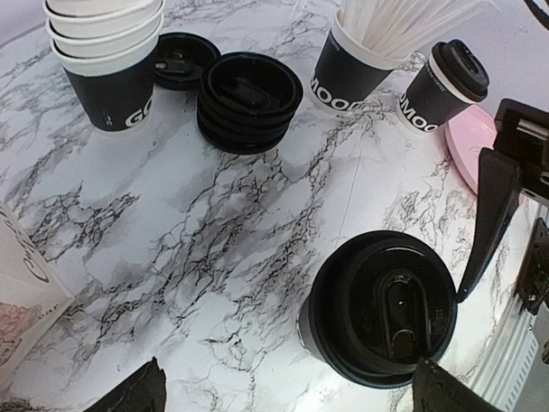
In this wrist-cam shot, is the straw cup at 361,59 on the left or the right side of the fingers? Hmm, right.
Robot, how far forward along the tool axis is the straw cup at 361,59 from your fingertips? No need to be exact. I'd say 0.23 m.
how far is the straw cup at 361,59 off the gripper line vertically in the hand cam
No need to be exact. Target offset 0.12 m up.
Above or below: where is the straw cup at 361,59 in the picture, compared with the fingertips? In the picture, the straw cup at 361,59 is above the fingertips.
